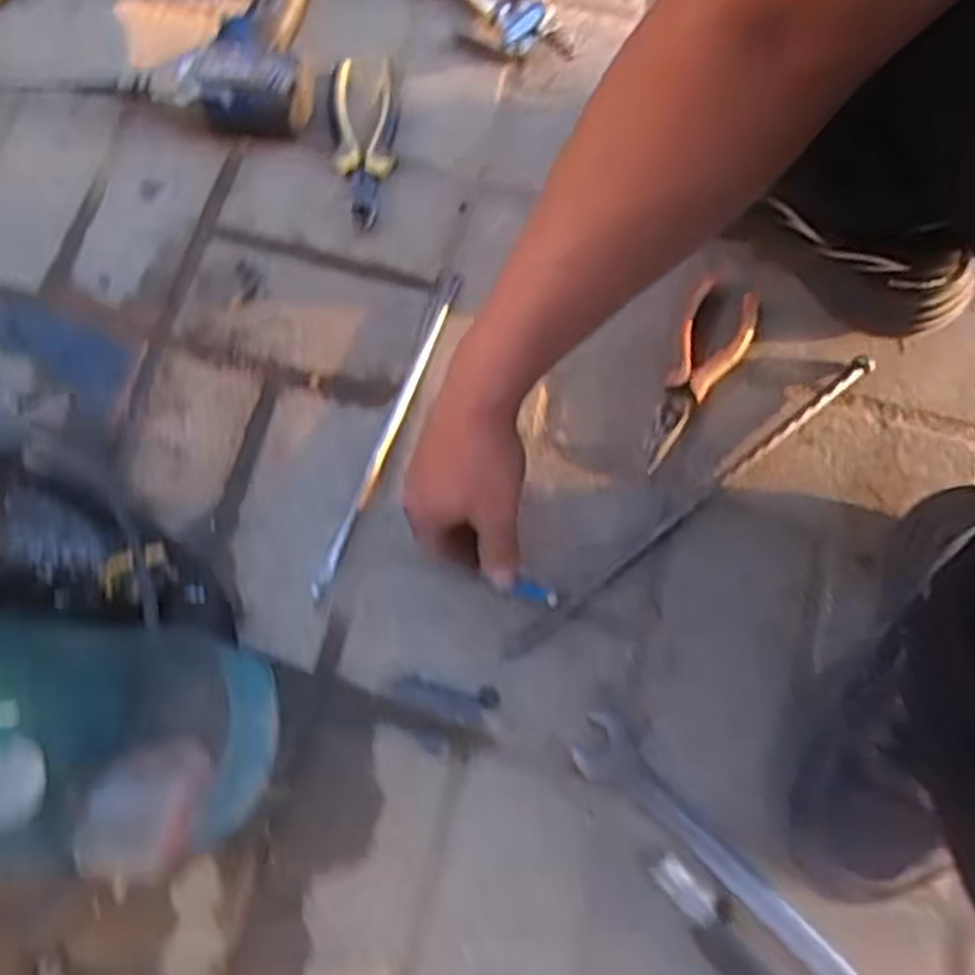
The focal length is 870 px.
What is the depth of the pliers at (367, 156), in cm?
69.9
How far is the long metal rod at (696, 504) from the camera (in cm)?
59.4
